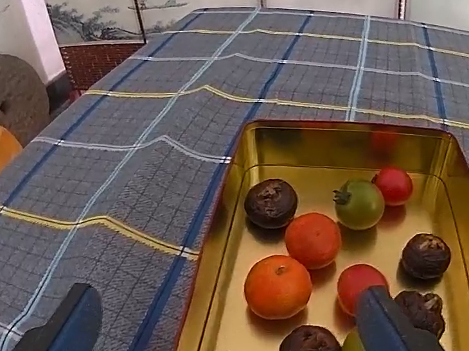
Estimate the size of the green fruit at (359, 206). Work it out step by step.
Actual span ≈ 3.6 cm
Endpoints: (359, 179), (359, 230)
Apparent span = 230 − 179 = 51 px
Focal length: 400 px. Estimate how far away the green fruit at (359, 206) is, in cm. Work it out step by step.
Distance from the camera = focal length × actual span / apparent span = 400 × 3.6 / 51 = 28.2 cm
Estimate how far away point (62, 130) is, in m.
0.441
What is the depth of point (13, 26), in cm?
147.5
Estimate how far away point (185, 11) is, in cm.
133.1
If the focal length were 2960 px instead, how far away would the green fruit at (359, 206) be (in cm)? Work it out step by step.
Distance from the camera = focal length × actual span / apparent span = 2960 × 3.6 / 51 = 208.9 cm
